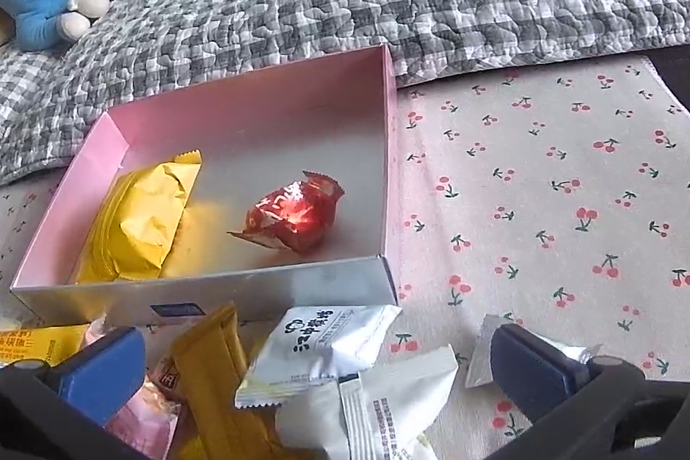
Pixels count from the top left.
What sign is the cherry-print cloth at (569, 203)'s horizontal offset from centre if rightward counts as positive, negative or positive? Answer: Positive.
Using only one horizontal arrow key, which one, right or left, walks a crosshair from the red packet at (291, 216) onto the blue plush toy? Answer: Left.
If a sonar at the camera pinged, whose echo would come back first, the yellow packet at (132, 232) or the blue plush toy? Answer: The yellow packet.
Is the red packet at (291, 216)'s pixel column index in the image lower than the blue plush toy's? Answer: No.
Suppose a depth sensor read the red packet at (291, 216) as exactly as far away as the blue plush toy, and the reading for the blue plush toy was accurate. Was the reading for the red packet at (291, 216) too low or too high? Answer: Too high.
